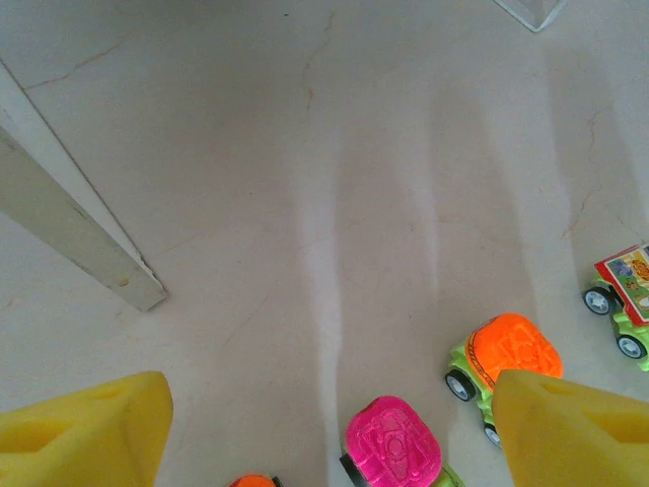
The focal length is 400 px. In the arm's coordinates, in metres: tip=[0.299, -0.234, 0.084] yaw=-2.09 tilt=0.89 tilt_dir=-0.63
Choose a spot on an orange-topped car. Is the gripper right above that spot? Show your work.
Orange-topped car: at (508, 342)
Going straight down, the gripper lands at: (309, 406)
Gap right in the picture ≈ 0.066 m
Gap up in the picture ≈ 0.018 m
Picture right, in the arm's axes = (cos(yaw), sin(yaw)) = (cos(-2.09), sin(-2.09)) = (-0.496, -0.868)
Picture up, in the arm's axes = (-sin(yaw), cos(yaw)) = (0.868, -0.496)
Move = gap right × picture right + gap up × picture up = 0.066 × (-0.496, -0.868) + 0.018 × (0.868, -0.496) = (-0.017, -0.066) m
Goal = tip + move = (0.299, -0.234) + (-0.017, -0.066) = (0.282, -0.300) m
Length of the move = √((-0.017)² + (-0.066)²) = 0.068 m
Lined up (within 0.02 m)? 0.068 ≥ 0.02, so no
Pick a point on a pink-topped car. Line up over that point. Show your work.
Pink-topped car: at (395, 451)
Going straight down, the gripper lands at: (309, 406)
Gap right in the picture ≈ 0.025 m
Gap up in the picture ≈ -0.015 m
Picture right, in the arm's axes = (cos(yaw), sin(yaw)) = (cos(-2.09), sin(-2.09)) = (-0.496, -0.868)
Picture up, in the arm's axes = (-sin(yaw), cos(yaw)) = (0.868, -0.496)
Move = gap right × picture right + gap up × picture up = 0.025 × (-0.496, -0.868) + (-0.015) × (0.868, -0.496) = (-0.025, -0.014) m
Goal = tip + move = (0.299, -0.234) + (-0.025, -0.014) = (0.274, -0.248) m
Length of the move = √((-0.025)² + (-0.014)²) = 0.029 m
Lined up before moving (within 0.02 m)? 0.029 ≥ 0.02, so no
